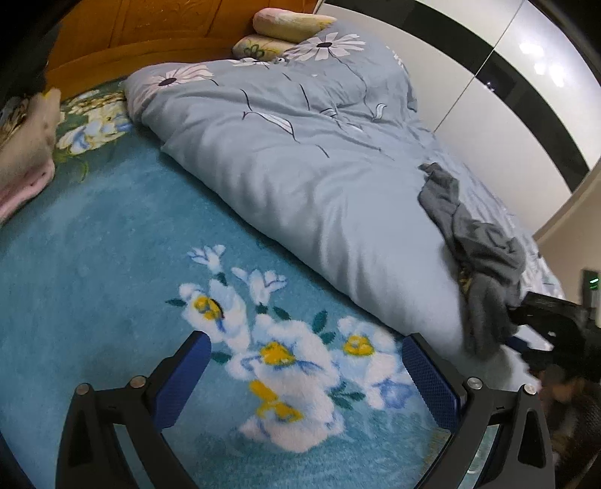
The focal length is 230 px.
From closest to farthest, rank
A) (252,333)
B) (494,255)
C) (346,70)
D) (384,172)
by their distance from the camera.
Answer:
(252,333)
(494,255)
(384,172)
(346,70)

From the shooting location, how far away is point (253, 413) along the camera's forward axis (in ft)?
0.442

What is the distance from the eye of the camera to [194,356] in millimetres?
90

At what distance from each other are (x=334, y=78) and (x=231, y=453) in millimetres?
675

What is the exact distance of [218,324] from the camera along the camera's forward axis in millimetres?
164

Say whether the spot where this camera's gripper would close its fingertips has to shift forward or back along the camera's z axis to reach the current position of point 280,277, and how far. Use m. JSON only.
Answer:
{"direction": "forward", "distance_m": 0.077}

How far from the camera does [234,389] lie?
0.141 metres

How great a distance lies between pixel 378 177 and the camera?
11.37 inches

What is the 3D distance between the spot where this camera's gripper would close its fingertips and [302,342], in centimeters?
5.7

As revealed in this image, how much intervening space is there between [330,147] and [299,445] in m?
0.327

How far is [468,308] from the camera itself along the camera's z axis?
8.17 inches

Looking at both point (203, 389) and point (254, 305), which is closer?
point (203, 389)

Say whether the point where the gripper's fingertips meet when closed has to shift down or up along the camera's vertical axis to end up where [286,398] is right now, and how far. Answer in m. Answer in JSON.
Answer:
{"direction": "down", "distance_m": 0.063}

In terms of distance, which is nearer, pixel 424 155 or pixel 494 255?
pixel 494 255

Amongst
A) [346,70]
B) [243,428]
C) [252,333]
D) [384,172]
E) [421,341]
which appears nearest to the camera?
[421,341]

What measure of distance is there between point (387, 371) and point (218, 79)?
1.460 feet

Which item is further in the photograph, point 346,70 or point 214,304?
point 346,70

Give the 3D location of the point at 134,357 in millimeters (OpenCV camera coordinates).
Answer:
(-121, 66, 122)

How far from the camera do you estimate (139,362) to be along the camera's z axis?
0.122 metres

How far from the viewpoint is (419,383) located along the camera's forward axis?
0.284 feet

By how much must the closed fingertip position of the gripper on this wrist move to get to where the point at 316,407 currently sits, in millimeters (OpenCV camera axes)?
(10, 73, 21)

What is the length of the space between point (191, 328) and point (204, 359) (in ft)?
0.207

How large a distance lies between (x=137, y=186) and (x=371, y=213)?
10.20 inches

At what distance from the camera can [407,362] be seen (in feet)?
0.336

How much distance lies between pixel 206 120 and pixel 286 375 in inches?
10.40

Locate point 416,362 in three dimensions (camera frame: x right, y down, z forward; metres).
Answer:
(0.053, 0.046, 0.093)

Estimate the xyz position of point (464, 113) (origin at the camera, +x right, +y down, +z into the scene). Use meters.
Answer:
(0.916, -0.858, 0.867)
